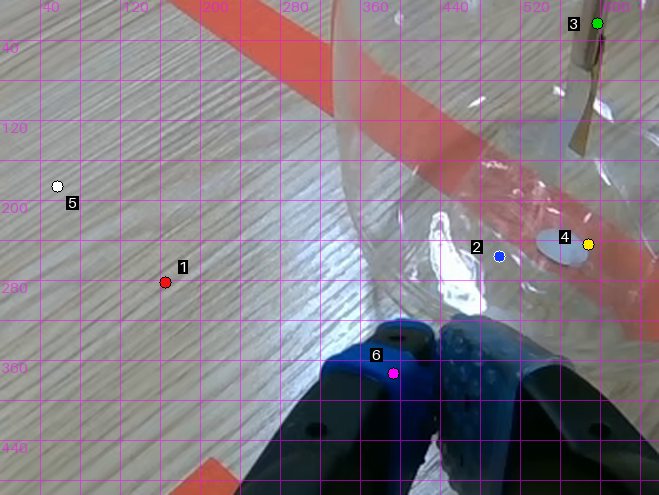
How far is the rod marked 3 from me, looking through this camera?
12.9 centimeters

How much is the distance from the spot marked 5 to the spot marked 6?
13.6 centimeters

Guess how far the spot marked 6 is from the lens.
10.6 centimeters

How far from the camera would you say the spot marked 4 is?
16.6 centimeters

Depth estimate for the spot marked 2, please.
16.8 centimeters

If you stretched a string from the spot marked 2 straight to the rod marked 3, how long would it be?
5.7 centimeters

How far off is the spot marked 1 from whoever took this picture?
18.1 centimeters

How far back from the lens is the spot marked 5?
20.8 centimeters

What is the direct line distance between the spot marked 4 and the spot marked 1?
9.9 centimeters

